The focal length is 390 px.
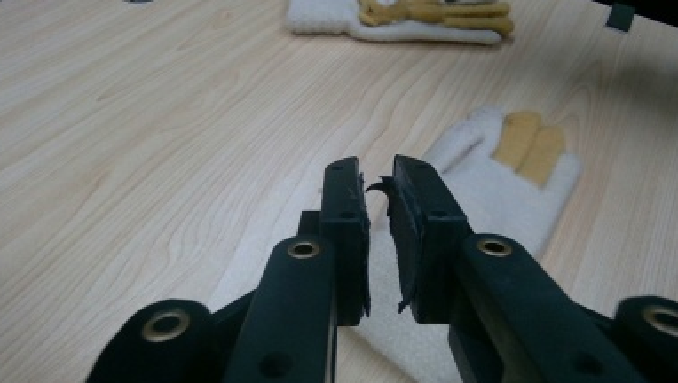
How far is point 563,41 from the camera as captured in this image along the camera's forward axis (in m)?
0.342

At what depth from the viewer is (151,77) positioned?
306 mm

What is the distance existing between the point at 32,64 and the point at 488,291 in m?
0.386

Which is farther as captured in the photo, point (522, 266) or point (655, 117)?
point (655, 117)

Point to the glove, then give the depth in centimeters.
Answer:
(506, 178), 23.0 centimeters

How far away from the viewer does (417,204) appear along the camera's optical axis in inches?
3.37

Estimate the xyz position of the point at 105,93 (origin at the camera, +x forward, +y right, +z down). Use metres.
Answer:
(0.295, -0.175, -0.074)

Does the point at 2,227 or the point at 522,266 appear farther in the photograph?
the point at 2,227

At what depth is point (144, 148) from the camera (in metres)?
0.263

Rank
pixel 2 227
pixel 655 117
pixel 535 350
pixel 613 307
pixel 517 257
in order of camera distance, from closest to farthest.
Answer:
pixel 535 350, pixel 517 257, pixel 613 307, pixel 2 227, pixel 655 117

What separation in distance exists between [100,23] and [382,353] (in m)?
0.364

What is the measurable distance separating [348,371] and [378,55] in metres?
0.247

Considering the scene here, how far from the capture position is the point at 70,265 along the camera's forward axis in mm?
214

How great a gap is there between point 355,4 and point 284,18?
0.067 meters

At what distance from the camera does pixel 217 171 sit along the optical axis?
9.94 inches

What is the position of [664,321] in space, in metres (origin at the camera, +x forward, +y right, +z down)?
(0.058, 0.051, 0.021)

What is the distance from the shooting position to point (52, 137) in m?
0.268

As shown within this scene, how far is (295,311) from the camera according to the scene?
0.198 ft
